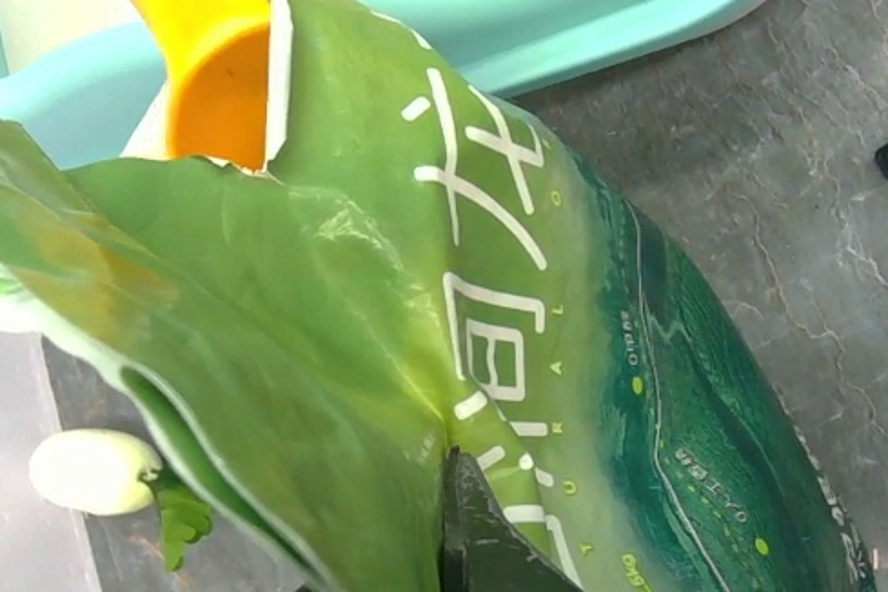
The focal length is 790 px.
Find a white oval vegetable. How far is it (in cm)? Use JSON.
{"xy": [91, 462], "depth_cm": 53.2}
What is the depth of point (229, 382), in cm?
8.9
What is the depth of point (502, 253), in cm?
17.0
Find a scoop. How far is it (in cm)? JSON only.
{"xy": [202, 8], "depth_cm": 16.8}
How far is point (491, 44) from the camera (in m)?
0.266
